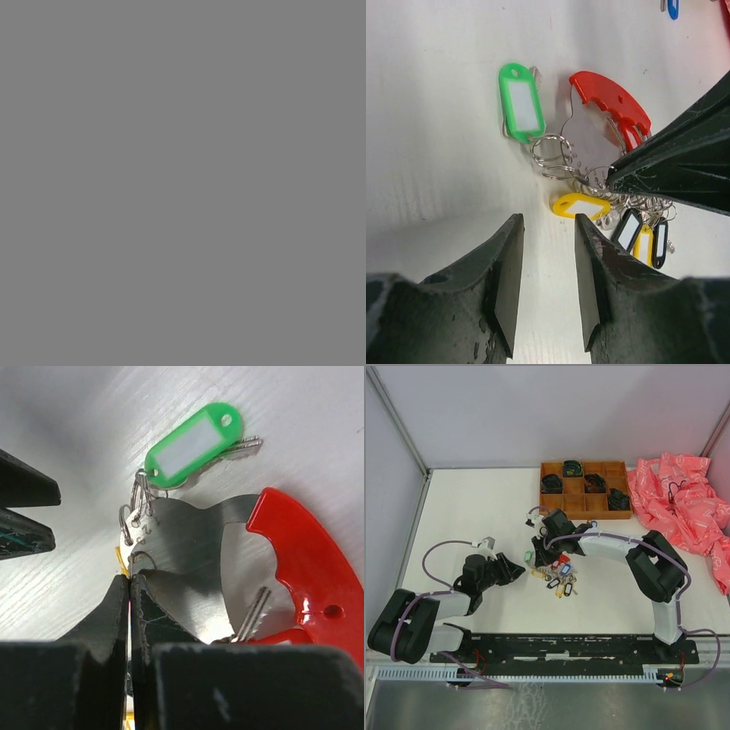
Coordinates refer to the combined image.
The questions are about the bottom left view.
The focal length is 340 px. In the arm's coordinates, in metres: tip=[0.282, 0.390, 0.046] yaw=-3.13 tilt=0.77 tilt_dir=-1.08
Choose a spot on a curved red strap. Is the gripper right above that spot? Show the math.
Curved red strap: pixel (317, 567)
Where the gripper would land: (151, 565)
Offset right in the image ≈ 0.074 m
Offset up in the image ≈ 0.008 m
Image right, in the arm's axes = (cos(yaw), sin(yaw)) = (cos(-3.13), sin(-3.13)) = (-1.000, -0.012)
Image up, in the arm's axes = (-sin(yaw), cos(yaw)) = (0.012, -1.000)
Move = offset right · image right + offset up · image up = 0.074 · (-1.000, -0.012) + 0.008 · (0.012, -1.000) = (-0.074, -0.009) m
Goal = tip + move = (0.282, 0.390) + (-0.074, -0.009) = (0.208, 0.381) m
Distance to move = √((-0.074)² + (-0.009)²) = 0.075 m
Lined up (within 0.02 m)? 0.075 ≥ 0.02, so no
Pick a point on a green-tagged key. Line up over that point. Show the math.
Green-tagged key: pixel (194, 444)
Where the gripper would land: (151, 565)
Offset right in the image ≈ 0.019 m
Offset up in the image ≈ 0.059 m
Image right, in the arm's axes = (cos(yaw), sin(yaw)) = (cos(-3.13), sin(-3.13)) = (-1.000, -0.012)
Image up, in the arm's axes = (-sin(yaw), cos(yaw)) = (0.012, -1.000)
Move = offset right · image right + offset up · image up = 0.019 · (-1.000, -0.012) + 0.059 · (0.012, -1.000) = (-0.018, -0.059) m
Goal = tip + move = (0.282, 0.390) + (-0.018, -0.059) = (0.264, 0.331) m
Distance to move = √((-0.018)² + (-0.059)²) = 0.062 m
Lined up already (within 0.02 m)? 0.062 ≥ 0.02, so no
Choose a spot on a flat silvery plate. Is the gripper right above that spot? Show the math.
Flat silvery plate: pixel (187, 541)
Where the gripper would land: (151, 565)
Offset right in the image ≈ 0.017 m
Offset up in the image ≈ 0.014 m
Image right, in the arm's axes = (cos(yaw), sin(yaw)) = (cos(-3.13), sin(-3.13)) = (-1.000, -0.012)
Image up, in the arm's axes = (-sin(yaw), cos(yaw)) = (0.012, -1.000)
Move = offset right · image right + offset up · image up = 0.017 · (-1.000, -0.012) + 0.014 · (0.012, -1.000) = (-0.017, -0.014) m
Goal = tip + move = (0.282, 0.390) + (-0.017, -0.014) = (0.265, 0.376) m
Distance to move = √((-0.017)² + (-0.014)²) = 0.022 m
Lined up (within 0.02 m)? 0.022 ≥ 0.02, so no
